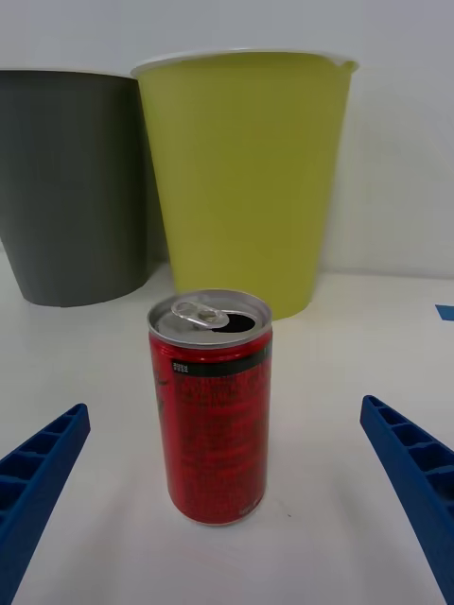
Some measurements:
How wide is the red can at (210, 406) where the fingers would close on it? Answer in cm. 4.7
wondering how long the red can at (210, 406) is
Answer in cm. 11.0
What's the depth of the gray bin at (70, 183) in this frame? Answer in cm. 35.8
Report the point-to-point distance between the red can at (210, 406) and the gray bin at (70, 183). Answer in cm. 30.2
